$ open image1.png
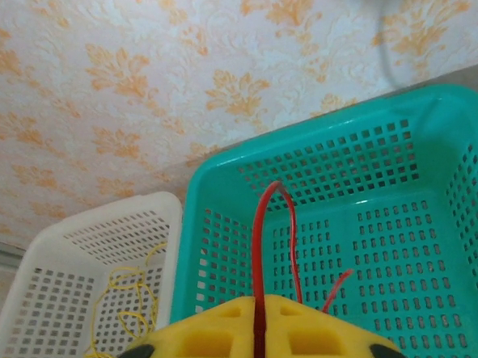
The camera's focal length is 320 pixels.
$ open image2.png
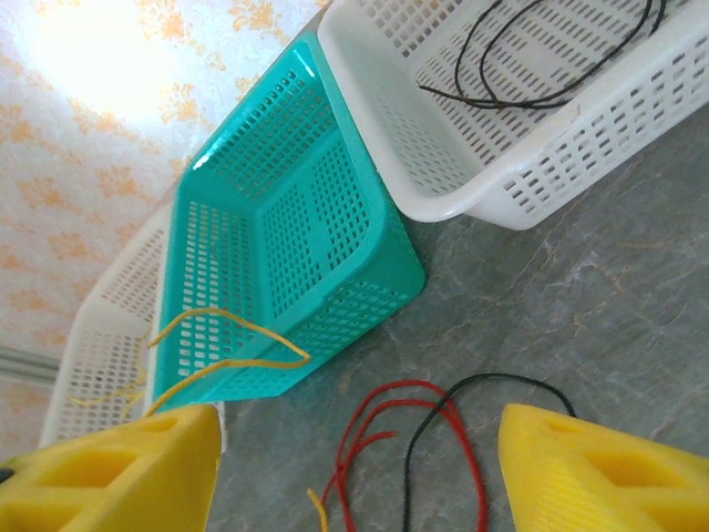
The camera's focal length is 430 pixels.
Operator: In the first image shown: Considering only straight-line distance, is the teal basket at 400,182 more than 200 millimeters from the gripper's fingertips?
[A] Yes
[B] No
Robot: A
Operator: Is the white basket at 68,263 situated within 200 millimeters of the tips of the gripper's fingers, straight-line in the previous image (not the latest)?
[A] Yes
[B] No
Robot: B
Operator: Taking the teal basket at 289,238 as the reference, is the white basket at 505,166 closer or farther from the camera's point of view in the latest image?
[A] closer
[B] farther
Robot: A
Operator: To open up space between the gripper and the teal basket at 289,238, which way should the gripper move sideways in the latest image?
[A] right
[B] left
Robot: A
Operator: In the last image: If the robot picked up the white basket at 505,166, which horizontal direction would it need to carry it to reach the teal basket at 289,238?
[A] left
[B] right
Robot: A
